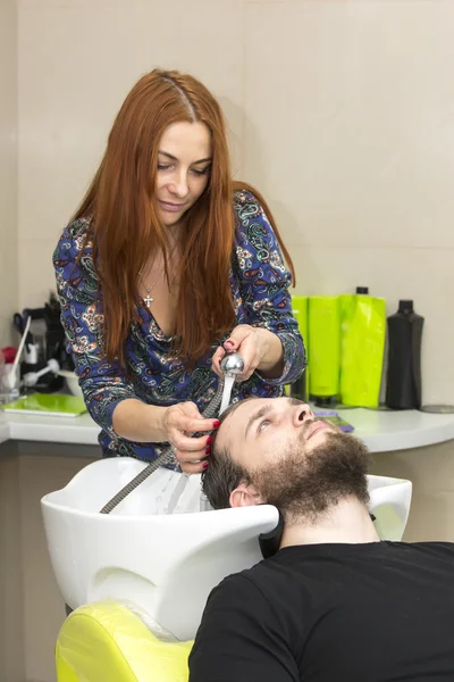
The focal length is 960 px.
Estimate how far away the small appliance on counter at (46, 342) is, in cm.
264.1
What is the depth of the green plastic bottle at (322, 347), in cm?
253.5
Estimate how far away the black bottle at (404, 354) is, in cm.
254.5
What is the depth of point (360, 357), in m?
2.56
